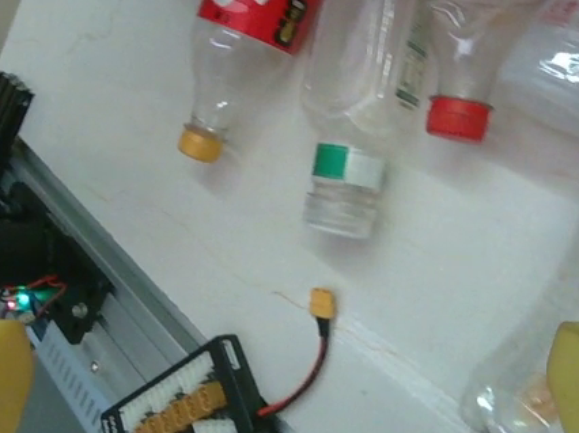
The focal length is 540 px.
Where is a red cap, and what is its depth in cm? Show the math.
Position in the image: (458, 120)
Edge pixels: (428, 113), (487, 125)
Size in the image = sqrt((487 - 428)**2 + (125 - 113)**2) = 60 px
Physical size ~ 2.9 cm
Distance from the camera = focal length * physical size / size in the image = 540 * 2.9 / 60 = 26.1 cm
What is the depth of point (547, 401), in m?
0.246
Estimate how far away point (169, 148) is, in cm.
44.4
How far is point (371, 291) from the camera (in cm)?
31.9
